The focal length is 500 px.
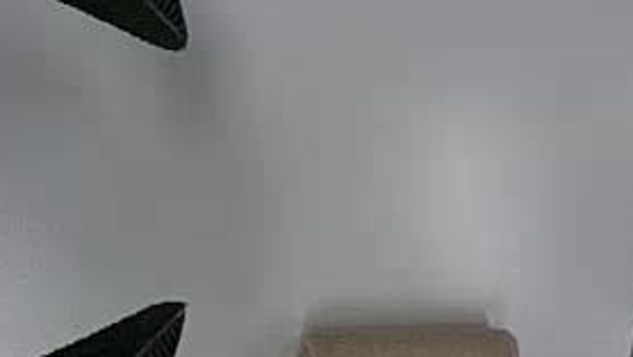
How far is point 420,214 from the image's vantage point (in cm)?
30.7

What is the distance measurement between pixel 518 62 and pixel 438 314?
0.183m

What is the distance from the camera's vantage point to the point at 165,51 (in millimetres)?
222

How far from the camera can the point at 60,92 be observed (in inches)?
8.40

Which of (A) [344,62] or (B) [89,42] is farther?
(A) [344,62]

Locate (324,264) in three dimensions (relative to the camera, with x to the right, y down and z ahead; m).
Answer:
(0.006, 0.051, 0.292)

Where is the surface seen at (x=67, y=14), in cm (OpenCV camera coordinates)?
(-9.6, -6.4, 20.5)

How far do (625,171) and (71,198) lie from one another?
38.7 centimetres

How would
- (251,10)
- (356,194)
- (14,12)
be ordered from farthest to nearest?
(356,194)
(251,10)
(14,12)

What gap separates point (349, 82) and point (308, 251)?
98 millimetres

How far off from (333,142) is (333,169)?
16mm

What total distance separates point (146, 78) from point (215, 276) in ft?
0.350

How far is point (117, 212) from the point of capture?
23.8 centimetres

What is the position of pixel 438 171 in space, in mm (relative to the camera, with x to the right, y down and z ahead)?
(76, -4, 300)

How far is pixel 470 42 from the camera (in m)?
0.277

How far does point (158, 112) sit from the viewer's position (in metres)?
0.229

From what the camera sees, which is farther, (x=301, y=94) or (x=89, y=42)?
(x=301, y=94)

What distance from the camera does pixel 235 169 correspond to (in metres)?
0.252

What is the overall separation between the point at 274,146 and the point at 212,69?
0.048 m

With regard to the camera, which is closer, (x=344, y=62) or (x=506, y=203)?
(x=344, y=62)

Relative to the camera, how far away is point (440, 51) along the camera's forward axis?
0.890 ft

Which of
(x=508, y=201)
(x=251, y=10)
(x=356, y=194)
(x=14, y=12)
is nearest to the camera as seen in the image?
(x=14, y=12)

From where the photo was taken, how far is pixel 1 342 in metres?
0.240
